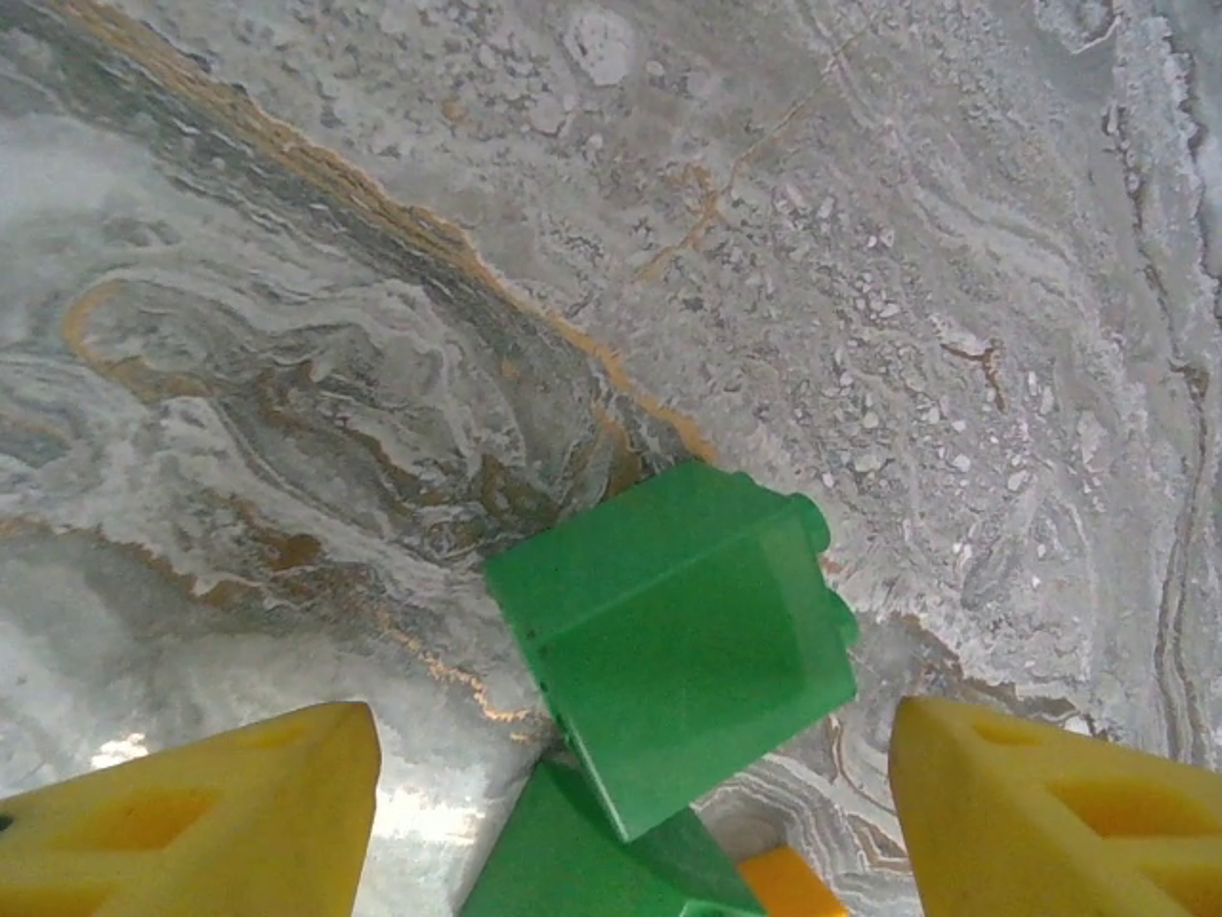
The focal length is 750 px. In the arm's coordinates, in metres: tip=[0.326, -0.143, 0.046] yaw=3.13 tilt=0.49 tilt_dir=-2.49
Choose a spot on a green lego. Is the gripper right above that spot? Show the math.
Green lego: at (676, 619)
Spot straight below the gripper: (630, 741)
Gap right in the image: about 0.005 m
Gap up in the image: about 0.015 m
Image right, in the arm's axes = (cos(yaw), sin(yaw)) = (cos(3.13), sin(3.13)) = (-1.000, 0.012)
Image up, in the arm's axes = (-sin(yaw), cos(yaw)) = (-0.012, -1.000)
Move = gap right * image right + gap up * image up = 0.005 * (-1.000, 0.012) + 0.015 * (-0.012, -1.000) = (-0.005, -0.015) m
Goal = tip + move = (0.326, -0.143) + (-0.005, -0.015) = (0.321, -0.158) m
Distance to move = sqrt((-0.005)^2 + (-0.015)^2) = 0.016 m
Lined up (within 0.02 m)? 0.016 < 0.02, so yes
